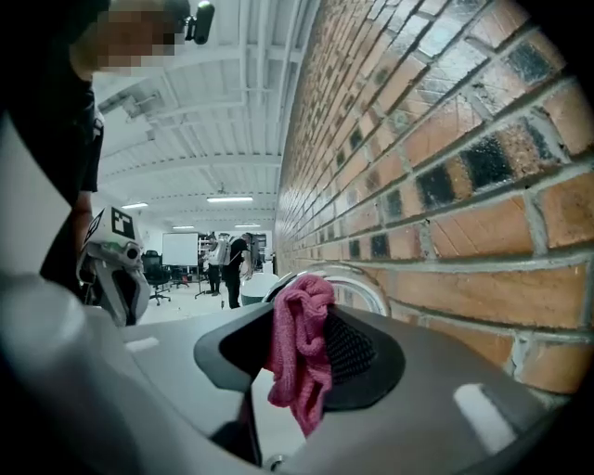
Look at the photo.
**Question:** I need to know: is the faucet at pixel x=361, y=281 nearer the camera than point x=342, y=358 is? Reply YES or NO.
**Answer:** NO

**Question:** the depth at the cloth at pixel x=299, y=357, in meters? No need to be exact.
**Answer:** I'd say 0.08 m.

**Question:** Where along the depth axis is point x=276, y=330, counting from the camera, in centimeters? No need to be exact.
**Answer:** Roughly 8 cm.

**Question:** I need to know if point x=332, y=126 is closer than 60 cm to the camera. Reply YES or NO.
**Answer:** YES

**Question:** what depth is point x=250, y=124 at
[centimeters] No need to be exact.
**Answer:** 166 cm, roughly.

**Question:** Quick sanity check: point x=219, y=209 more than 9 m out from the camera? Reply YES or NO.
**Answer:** NO

